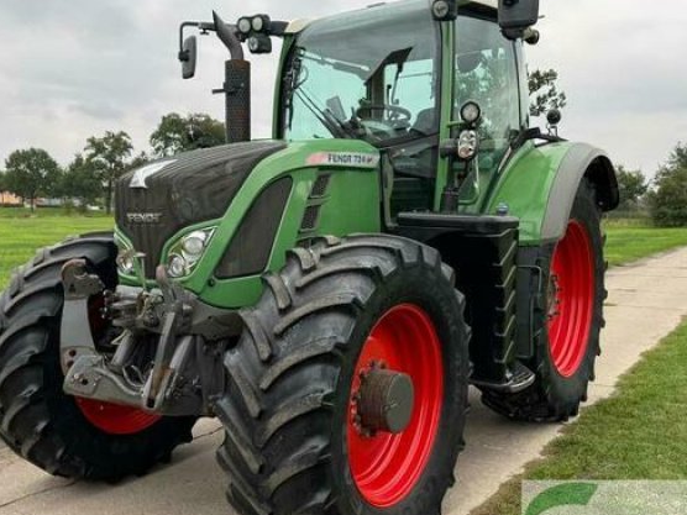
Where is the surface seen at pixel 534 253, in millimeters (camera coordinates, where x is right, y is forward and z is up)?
(1151, 4756, 22)

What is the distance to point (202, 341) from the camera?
3368 mm

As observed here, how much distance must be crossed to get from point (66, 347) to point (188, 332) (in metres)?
0.70

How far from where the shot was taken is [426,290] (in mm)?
3452

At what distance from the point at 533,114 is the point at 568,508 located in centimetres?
351

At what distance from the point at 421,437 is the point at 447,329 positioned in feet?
1.76

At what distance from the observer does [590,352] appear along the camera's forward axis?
587 centimetres

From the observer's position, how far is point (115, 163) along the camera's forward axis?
74.6 m

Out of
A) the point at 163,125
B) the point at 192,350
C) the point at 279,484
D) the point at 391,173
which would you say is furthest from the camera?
the point at 163,125

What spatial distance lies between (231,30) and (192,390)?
276cm

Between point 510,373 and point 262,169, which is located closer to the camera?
point 262,169

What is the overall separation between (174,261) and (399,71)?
194 centimetres

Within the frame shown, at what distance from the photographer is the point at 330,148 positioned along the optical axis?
380cm

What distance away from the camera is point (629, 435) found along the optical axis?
197 inches

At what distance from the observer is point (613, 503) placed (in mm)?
3887

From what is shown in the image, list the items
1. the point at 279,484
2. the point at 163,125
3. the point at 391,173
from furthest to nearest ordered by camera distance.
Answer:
the point at 163,125, the point at 391,173, the point at 279,484

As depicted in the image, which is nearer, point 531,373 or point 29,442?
point 29,442

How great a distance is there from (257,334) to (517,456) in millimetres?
2399

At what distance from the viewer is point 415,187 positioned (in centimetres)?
455

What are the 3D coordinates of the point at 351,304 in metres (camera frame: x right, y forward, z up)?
(0.03, 2.97, -0.18)

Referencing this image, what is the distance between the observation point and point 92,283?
3699 millimetres

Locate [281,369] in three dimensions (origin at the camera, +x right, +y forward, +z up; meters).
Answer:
(-0.23, 2.86, -0.41)

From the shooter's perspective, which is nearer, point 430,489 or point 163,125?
point 430,489
